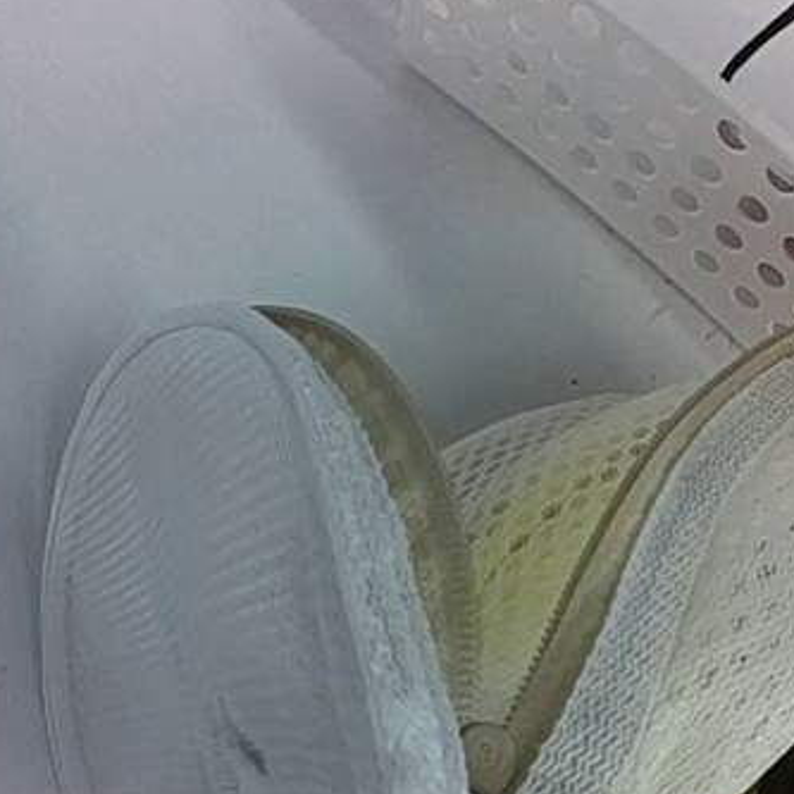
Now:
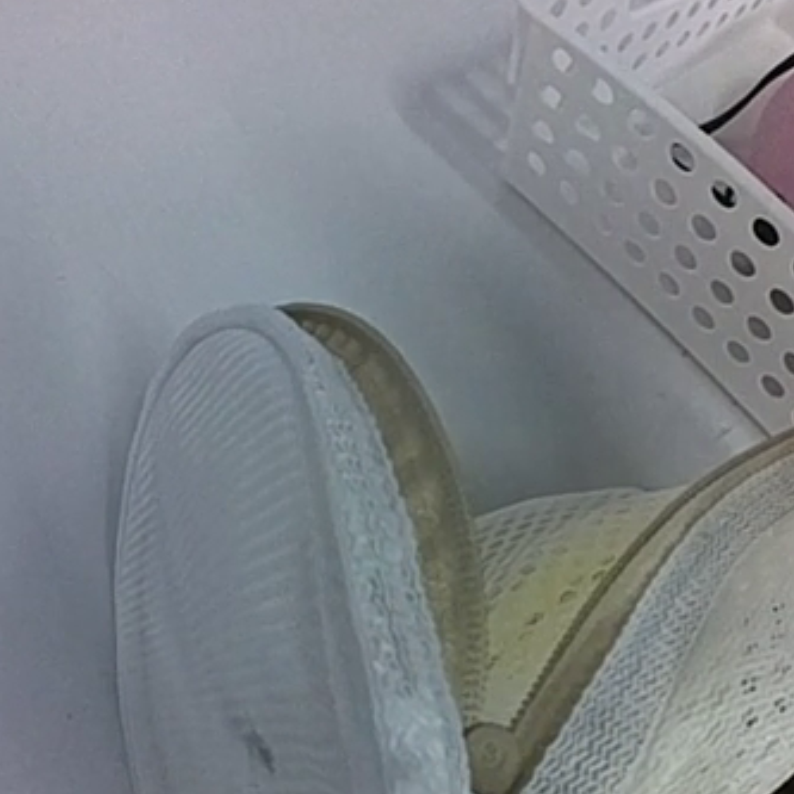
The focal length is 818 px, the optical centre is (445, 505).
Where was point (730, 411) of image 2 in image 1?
[665, 291]
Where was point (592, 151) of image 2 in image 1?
[489, 19]
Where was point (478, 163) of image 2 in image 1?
[376, 46]
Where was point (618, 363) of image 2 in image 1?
[539, 247]
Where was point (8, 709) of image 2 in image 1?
out of view
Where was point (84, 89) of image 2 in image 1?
out of view
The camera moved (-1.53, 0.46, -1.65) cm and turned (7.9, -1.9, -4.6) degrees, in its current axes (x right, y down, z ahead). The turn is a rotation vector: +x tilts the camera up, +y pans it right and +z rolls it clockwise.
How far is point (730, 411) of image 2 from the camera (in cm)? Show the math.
Same point in image 1: (665, 291)
Lens distortion: too large to triangulate
Depth ≈ 25.2 cm
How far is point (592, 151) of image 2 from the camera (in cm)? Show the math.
Same point in image 1: (489, 19)
Lens distortion: too large to triangulate
Depth ≈ 22.1 cm
